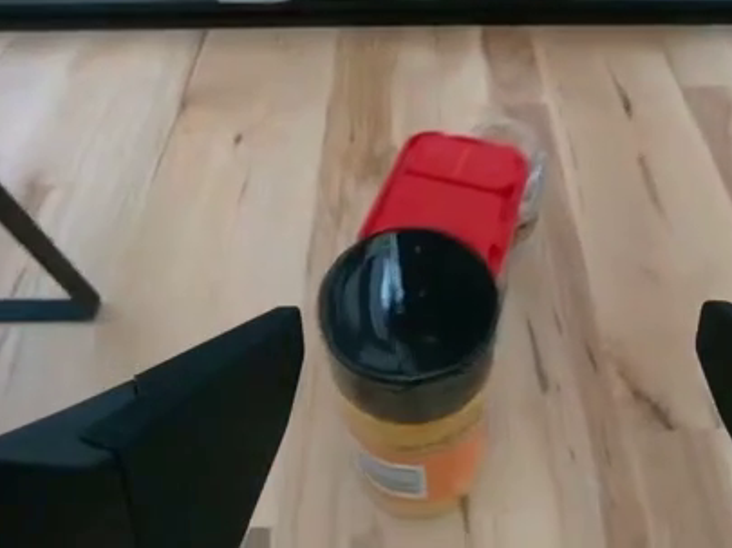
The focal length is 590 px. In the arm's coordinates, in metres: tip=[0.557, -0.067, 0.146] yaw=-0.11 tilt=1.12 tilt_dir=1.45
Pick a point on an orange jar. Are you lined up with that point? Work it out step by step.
Orange jar: pixel (412, 371)
Where the gripper would land if lowered vertically: below the image
Offset right in the image ≈ -0.020 m
Offset up in the image ≈ 0.004 m
Image right, in the arm's axes = (cos(yaw), sin(yaw)) = (cos(-0.11), sin(-0.11)) = (0.994, -0.110)
Image up, in the arm's axes = (-sin(yaw), cos(yaw)) = (0.110, 0.994)
Move = offset right × image right + offset up × image up = -0.020 × (0.994, -0.110) + 0.004 × (0.110, 0.994) = (-0.019, 0.006) m
Target = tip + move = (0.557, -0.067) + (-0.019, 0.006) = (0.538, -0.061) m
Distance to move = √((-0.019)² + 0.006²) = 0.01992 m
Lined up (within 0.02 m)? 0.01992 < 0.02, so yes
